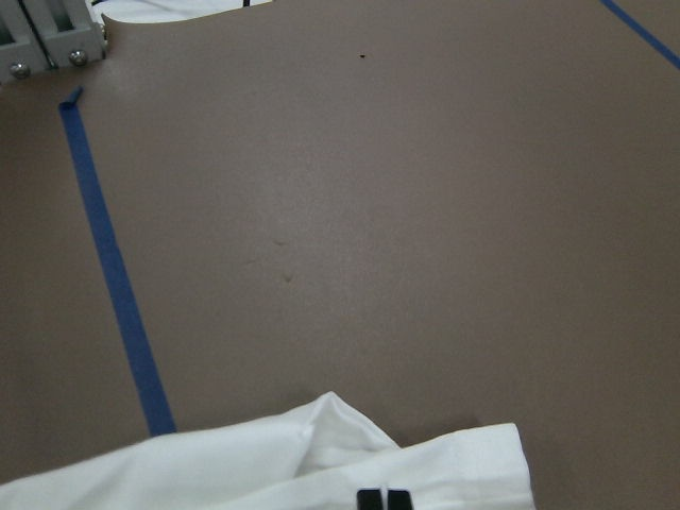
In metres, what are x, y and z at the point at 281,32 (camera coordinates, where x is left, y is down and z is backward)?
(0.042, -0.154, -0.341)

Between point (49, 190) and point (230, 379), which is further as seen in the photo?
point (49, 190)

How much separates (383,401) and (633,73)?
300 millimetres

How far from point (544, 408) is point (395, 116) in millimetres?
187

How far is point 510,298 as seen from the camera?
0.244 m

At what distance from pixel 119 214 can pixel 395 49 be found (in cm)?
21.3

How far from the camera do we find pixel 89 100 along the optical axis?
0.293 metres

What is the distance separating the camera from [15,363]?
0.210 m

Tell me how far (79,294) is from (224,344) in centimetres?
7.3

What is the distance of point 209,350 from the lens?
0.219m

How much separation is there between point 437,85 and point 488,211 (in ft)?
0.342

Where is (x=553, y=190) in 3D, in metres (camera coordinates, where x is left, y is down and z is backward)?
(-0.122, -0.036, -0.283)

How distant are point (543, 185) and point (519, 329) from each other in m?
0.097

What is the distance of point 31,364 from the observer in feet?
0.690

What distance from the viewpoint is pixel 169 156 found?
10.86 inches

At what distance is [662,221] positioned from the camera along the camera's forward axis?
0.277 m

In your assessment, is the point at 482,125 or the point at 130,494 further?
the point at 482,125

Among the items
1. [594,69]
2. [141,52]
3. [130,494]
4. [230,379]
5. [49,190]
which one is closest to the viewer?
[130,494]

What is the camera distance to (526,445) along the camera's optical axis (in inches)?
8.14

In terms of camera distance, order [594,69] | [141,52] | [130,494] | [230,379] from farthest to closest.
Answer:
[594,69]
[141,52]
[230,379]
[130,494]

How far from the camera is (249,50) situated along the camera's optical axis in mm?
329

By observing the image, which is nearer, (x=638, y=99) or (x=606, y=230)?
(x=606, y=230)

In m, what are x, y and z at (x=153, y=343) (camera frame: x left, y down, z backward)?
(0.084, 0.040, -0.219)
